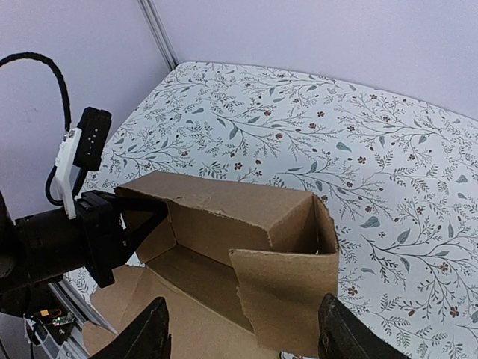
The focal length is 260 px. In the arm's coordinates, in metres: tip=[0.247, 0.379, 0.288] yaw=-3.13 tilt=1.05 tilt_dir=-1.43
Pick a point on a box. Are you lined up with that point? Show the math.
Box: at (241, 276)
Spot straight below the gripper: (260, 315)
Error right in the picture ≈ -0.006 m
Error up in the picture ≈ 0.019 m
Picture right, in the arm's axes = (cos(yaw), sin(yaw)) = (cos(-3.13), sin(-3.13)) = (-1.000, -0.012)
Picture up, in the arm's axes = (-sin(yaw), cos(yaw)) = (0.012, -1.000)
Move = error right × picture right + error up × picture up = -0.006 × (-1.000, -0.012) + 0.019 × (0.012, -1.000) = (0.006, -0.019) m
Target = tip + move = (0.247, 0.379) + (0.006, -0.019) = (0.253, 0.360) m
Distance to move = √(0.006² + (-0.019)²) = 0.01992 m
Lined up (within 0.02 m)? 0.01992 < 0.02, so yes
